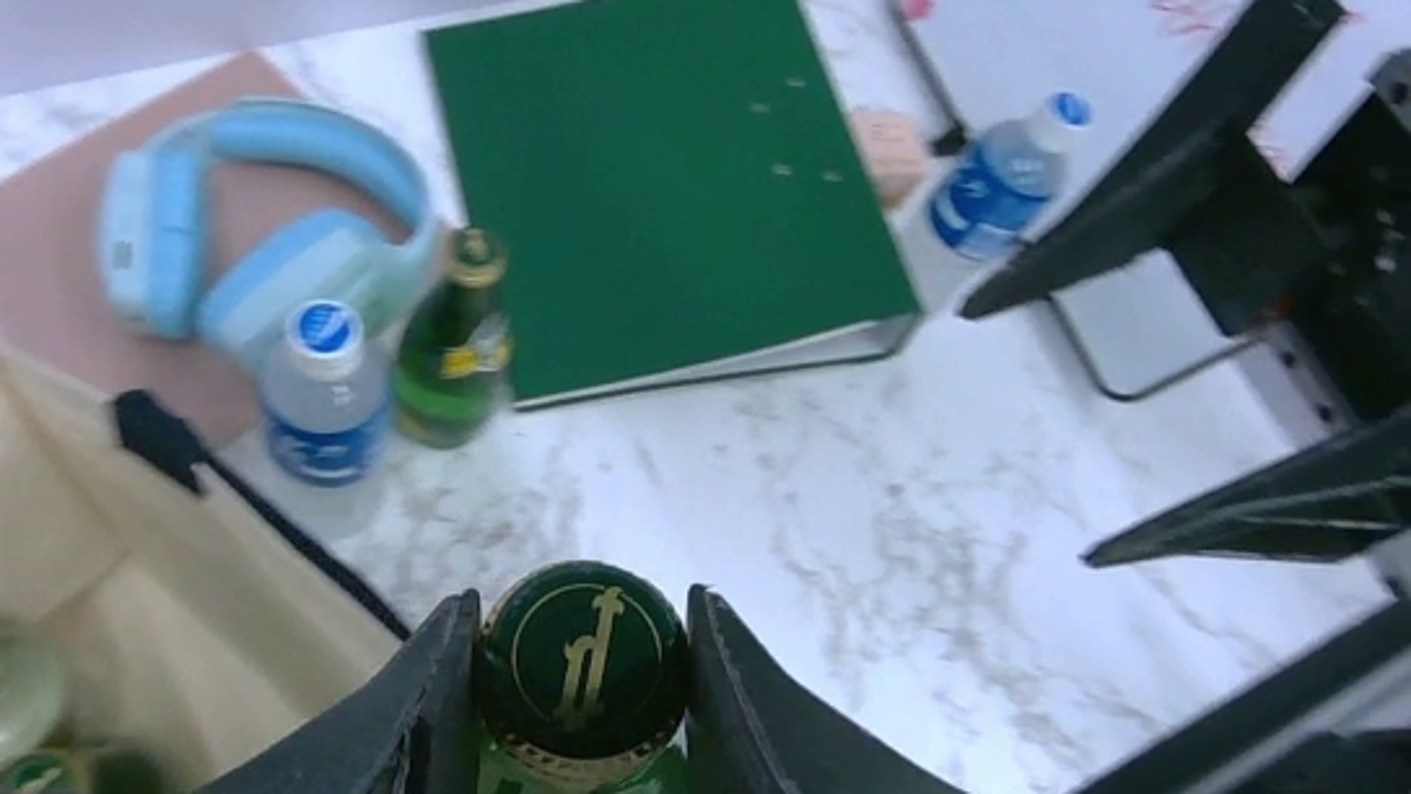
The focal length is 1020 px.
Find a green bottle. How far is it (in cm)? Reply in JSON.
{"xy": [457, 341], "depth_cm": 53.9}
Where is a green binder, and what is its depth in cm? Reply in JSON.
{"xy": [652, 141], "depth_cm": 72.4}
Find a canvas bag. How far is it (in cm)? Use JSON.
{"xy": [185, 613], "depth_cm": 57.6}
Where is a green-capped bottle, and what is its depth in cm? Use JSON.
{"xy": [118, 777], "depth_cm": 42.7}
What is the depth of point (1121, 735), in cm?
68.5
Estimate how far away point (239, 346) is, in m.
0.545
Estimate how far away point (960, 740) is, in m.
0.658
